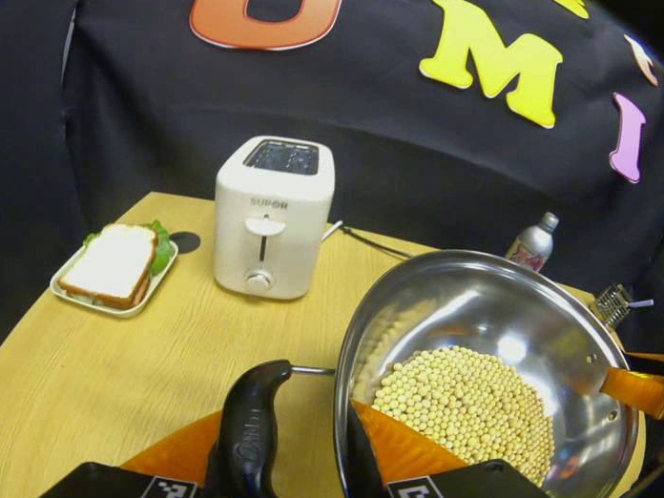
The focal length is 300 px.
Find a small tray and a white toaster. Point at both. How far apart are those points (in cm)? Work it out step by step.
Small tray: pixel (63, 295), depth ≈ 26.7 cm
White toaster: pixel (276, 176), depth ≈ 27.6 cm
Difference across the image ≈ 27.8 cm
Depth difference = 27.6 - 26.7 = 0.9 cm
Total distance = √(difference across the image² + depth difference²) = √(27.8² + 0.9²) = 27.8 cm
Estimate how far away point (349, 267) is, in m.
0.425
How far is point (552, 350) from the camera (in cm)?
18.7
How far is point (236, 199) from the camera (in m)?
0.264
